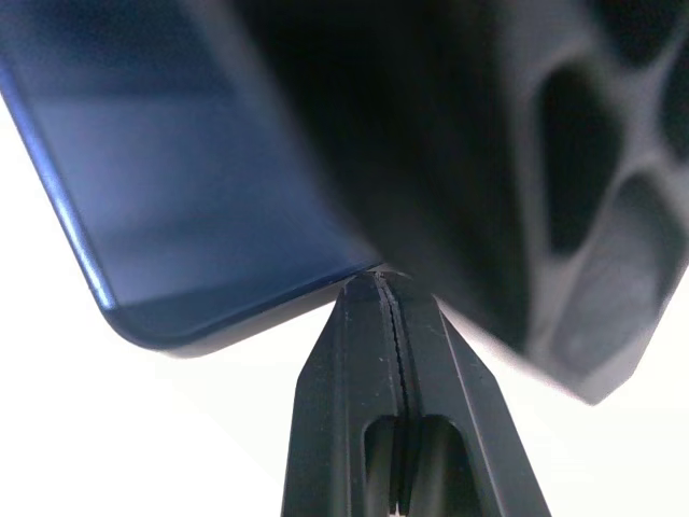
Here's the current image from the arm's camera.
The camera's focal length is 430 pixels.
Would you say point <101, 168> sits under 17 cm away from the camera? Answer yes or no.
Yes
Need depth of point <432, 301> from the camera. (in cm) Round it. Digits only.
8
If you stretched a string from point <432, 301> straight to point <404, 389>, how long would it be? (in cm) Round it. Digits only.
2
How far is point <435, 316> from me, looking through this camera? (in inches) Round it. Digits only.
3
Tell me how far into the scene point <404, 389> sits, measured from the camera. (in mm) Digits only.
62
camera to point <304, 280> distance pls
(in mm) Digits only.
93
